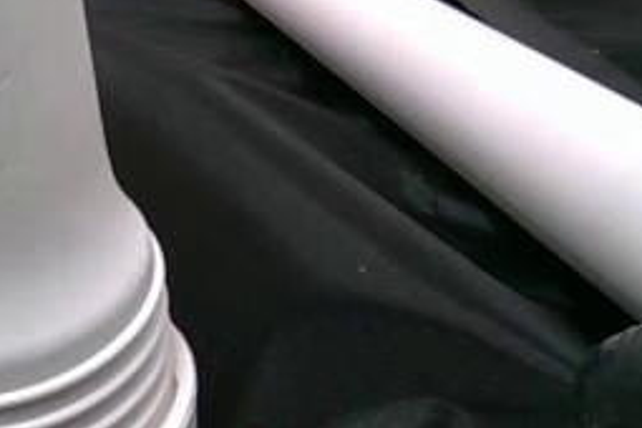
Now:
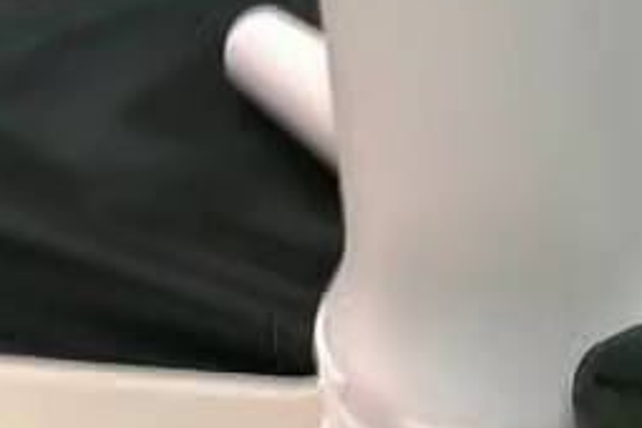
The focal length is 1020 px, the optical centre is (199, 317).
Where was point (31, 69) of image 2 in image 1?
out of view
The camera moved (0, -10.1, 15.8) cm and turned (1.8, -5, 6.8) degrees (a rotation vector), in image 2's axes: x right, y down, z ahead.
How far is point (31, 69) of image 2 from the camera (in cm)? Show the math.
Match in image 1: out of view, so can't triangulate
Depth ≈ 31.2 cm
